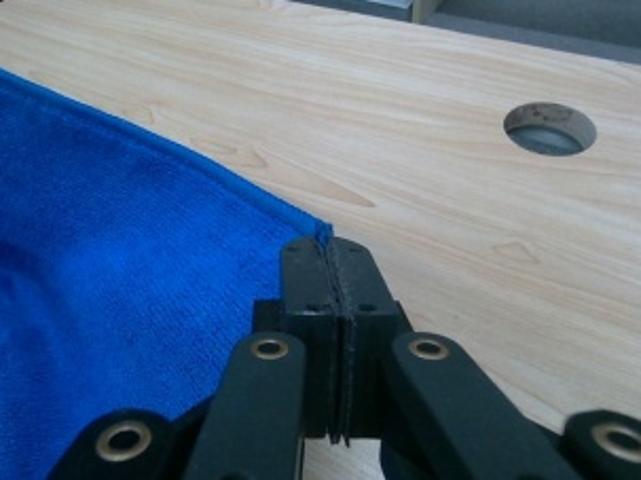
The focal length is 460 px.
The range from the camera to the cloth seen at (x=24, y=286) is 197 millimetres.
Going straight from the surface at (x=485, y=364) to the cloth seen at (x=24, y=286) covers 205 millimetres.
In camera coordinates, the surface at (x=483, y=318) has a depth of 210 millimetres.
